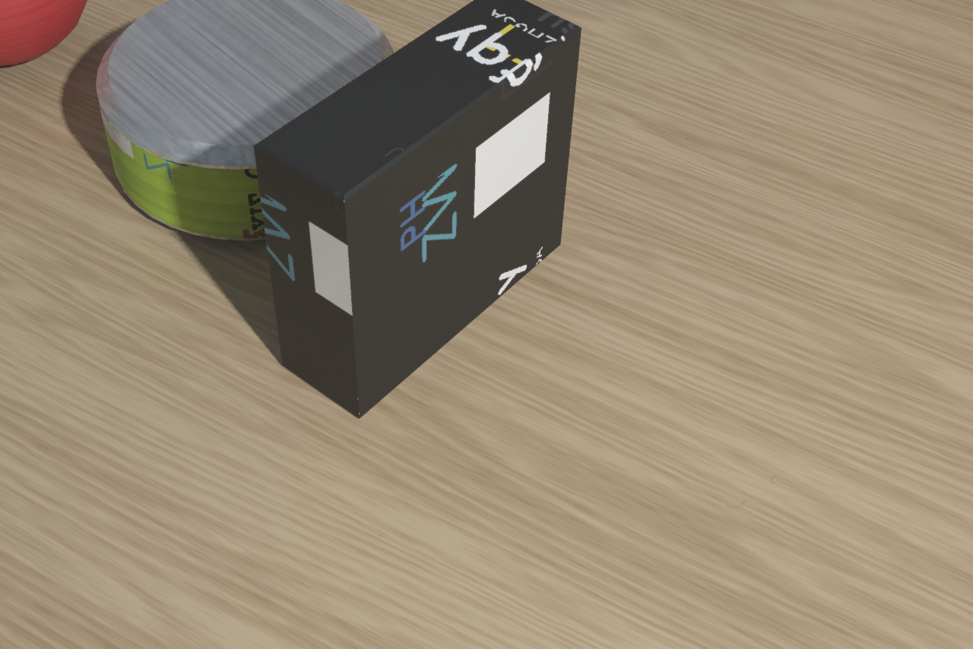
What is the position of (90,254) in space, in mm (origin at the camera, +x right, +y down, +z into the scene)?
(-111, -19, 366)

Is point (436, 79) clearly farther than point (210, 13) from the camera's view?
No

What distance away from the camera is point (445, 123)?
0.957 ft

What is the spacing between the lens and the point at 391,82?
30.1 cm

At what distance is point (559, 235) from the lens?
36.9 centimetres

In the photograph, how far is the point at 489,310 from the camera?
355 mm

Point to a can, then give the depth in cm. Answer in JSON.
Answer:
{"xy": [220, 99], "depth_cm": 35.8}

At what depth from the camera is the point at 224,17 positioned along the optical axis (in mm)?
384

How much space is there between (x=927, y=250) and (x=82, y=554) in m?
0.244

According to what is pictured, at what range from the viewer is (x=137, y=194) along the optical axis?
14.52 inches

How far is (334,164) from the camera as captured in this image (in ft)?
0.920

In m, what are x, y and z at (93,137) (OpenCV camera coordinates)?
(-0.120, -0.057, 0.400)

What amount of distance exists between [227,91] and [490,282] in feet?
0.297

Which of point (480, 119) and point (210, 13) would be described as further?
point (210, 13)

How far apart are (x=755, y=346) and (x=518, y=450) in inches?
2.89

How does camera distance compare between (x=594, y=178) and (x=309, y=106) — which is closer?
(x=309, y=106)

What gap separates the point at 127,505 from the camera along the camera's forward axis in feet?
1.014

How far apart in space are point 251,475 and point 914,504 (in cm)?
16.0
